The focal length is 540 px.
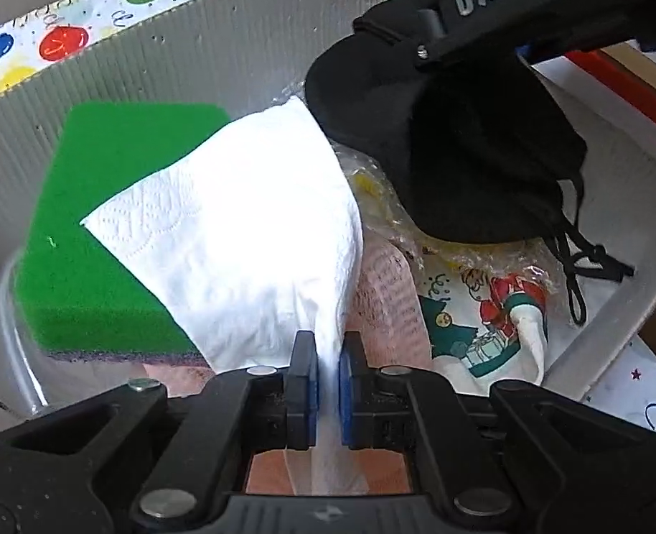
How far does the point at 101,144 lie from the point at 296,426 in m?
0.145

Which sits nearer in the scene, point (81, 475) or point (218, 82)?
point (81, 475)

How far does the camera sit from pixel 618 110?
204mm

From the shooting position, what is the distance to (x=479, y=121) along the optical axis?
0.544 feet

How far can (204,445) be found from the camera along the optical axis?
0.075 meters

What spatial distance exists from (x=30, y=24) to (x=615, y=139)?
0.461 meters

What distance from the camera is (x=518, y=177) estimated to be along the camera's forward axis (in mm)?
177

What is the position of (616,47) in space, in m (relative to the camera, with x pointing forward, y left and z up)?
(1.510, -0.977, 0.714)

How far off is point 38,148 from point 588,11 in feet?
0.718

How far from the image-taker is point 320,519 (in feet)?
0.198

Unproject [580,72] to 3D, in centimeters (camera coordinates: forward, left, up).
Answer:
(20.9, -11.3, 8.4)

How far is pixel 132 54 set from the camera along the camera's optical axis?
0.213 meters

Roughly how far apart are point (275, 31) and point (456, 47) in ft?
0.507

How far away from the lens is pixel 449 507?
6.1cm

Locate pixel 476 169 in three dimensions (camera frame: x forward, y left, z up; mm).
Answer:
(175, -50, 32)

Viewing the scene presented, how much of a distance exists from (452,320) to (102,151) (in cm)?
16.3

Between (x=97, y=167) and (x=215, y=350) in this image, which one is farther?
(x=97, y=167)

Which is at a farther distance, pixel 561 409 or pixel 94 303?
pixel 94 303

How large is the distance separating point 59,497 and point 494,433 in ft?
0.225

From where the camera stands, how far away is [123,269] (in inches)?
5.94

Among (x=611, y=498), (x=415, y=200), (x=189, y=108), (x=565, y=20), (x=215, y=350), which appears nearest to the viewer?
(x=611, y=498)

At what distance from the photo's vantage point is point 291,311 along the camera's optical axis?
13.7 cm

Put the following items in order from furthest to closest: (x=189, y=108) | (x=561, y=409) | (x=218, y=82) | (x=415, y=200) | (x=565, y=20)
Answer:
1. (x=218, y=82)
2. (x=189, y=108)
3. (x=415, y=200)
4. (x=565, y=20)
5. (x=561, y=409)
